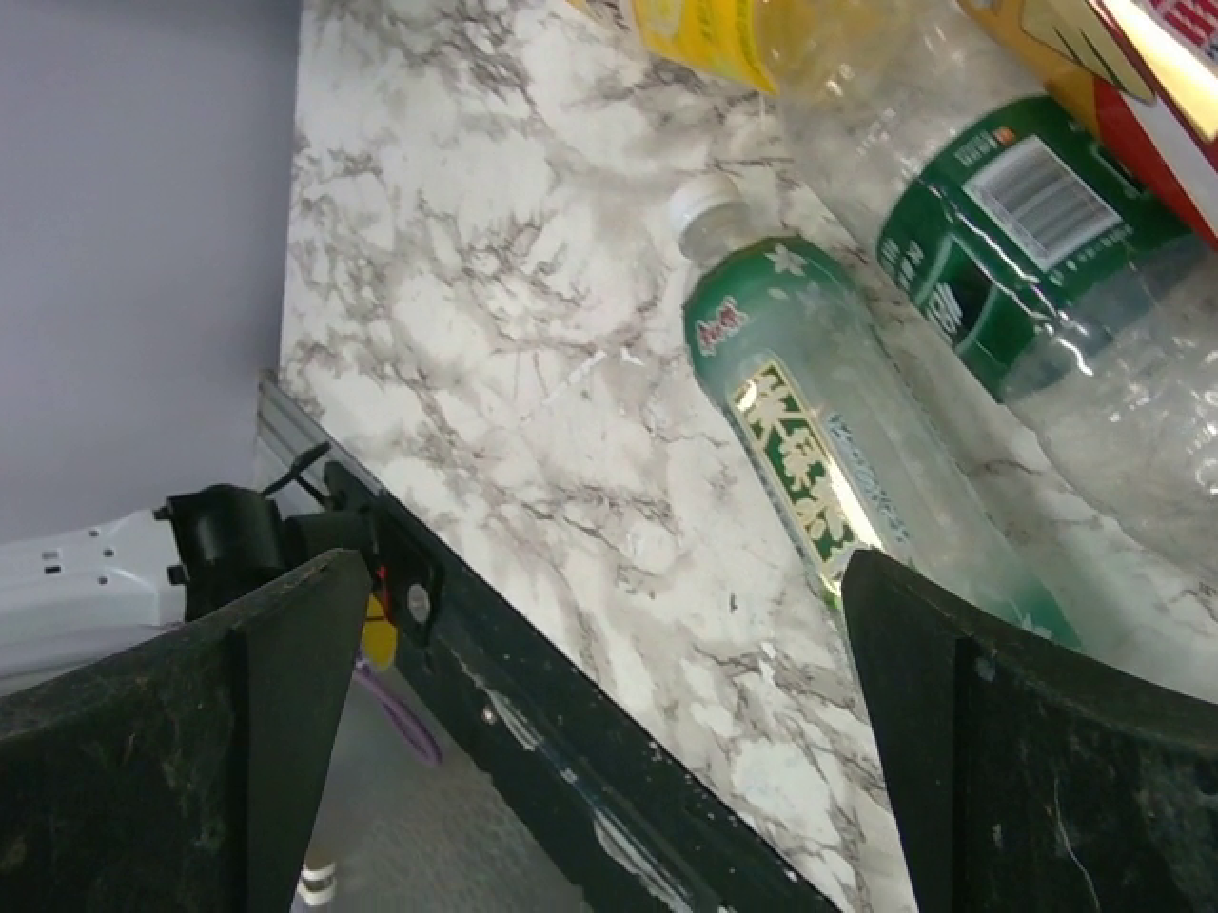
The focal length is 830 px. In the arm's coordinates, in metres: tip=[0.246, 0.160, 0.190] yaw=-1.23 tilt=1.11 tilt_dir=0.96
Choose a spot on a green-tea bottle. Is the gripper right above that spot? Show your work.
Green-tea bottle: at (815, 447)
Going straight down, the gripper lands at: (973, 505)
Error right in the picture: about -0.040 m
Error up in the picture: about 0.016 m
Picture right, in the arm's axes = (cos(yaw), sin(yaw)) = (cos(-1.23), sin(-1.23)) = (0.334, -0.942)
Picture up, in the arm's axes = (-sin(yaw), cos(yaw)) = (0.942, 0.334)
Move = error right * picture right + error up * picture up = -0.040 * (0.334, -0.942) + 0.016 * (0.942, 0.334) = (0.002, 0.043) m
Goal = tip + move = (0.246, 0.160) + (0.002, 0.043) = (0.248, 0.203) m
Length of the move = sqrt(0.002^2 + 0.043^2) = 0.043 m
Lined up (within 0.02 m)? 0.043 >= 0.02, so no
